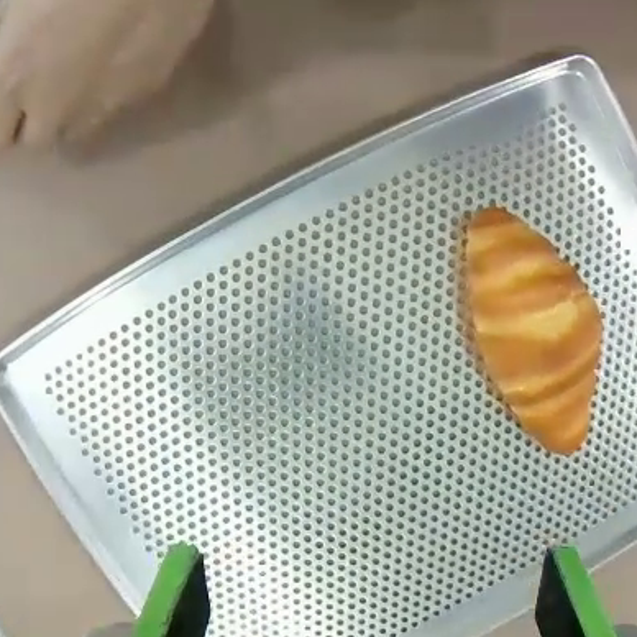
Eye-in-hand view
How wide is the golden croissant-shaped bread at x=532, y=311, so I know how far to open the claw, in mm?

66 mm

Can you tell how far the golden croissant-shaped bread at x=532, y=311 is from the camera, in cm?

29.0 cm

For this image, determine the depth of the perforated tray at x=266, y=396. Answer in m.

0.328 m

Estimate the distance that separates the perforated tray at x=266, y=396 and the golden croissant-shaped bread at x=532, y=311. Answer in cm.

15.1 cm

